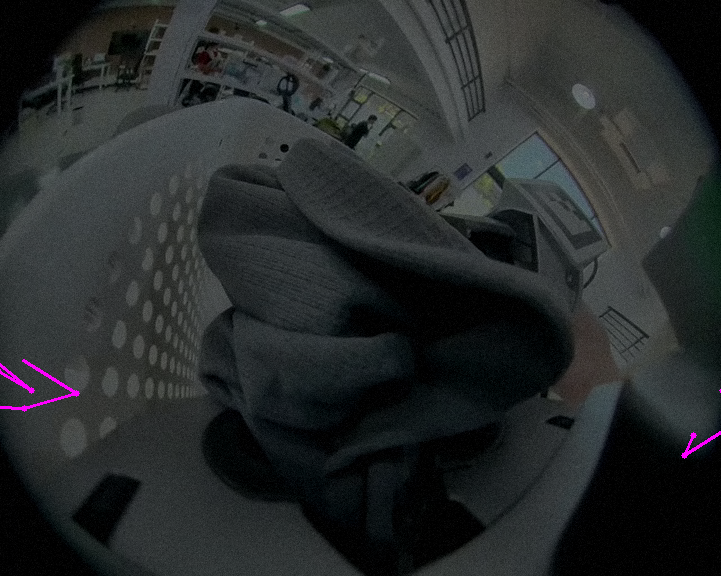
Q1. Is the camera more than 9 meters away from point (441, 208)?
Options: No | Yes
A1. No

